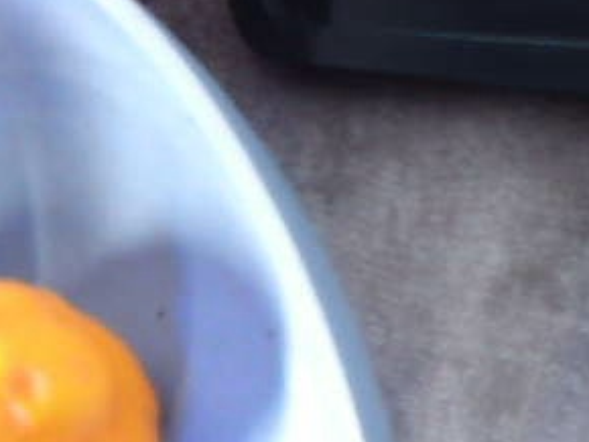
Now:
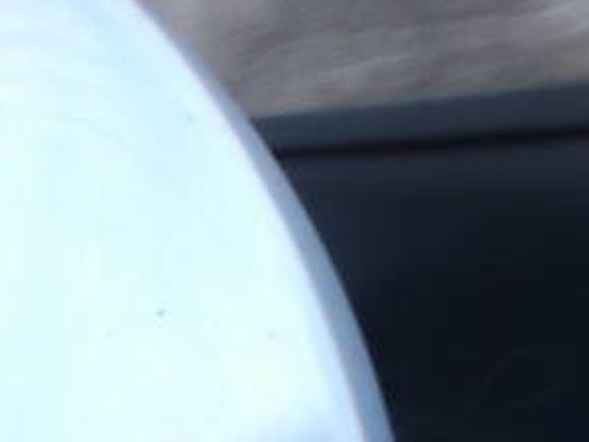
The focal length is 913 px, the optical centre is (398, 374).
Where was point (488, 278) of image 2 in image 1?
out of view
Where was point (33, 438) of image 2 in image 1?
out of view
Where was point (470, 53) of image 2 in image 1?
out of view
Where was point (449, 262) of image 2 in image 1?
out of view
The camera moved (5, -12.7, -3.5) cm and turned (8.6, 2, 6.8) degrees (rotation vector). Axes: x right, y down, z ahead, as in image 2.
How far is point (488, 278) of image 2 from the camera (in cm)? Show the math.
Match in image 1: out of view, so can't triangulate
Estimated depth ≈ 20.8 cm
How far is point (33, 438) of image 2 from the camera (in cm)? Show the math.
Match in image 1: out of view, so can't triangulate
Estimated depth ≈ 17.9 cm
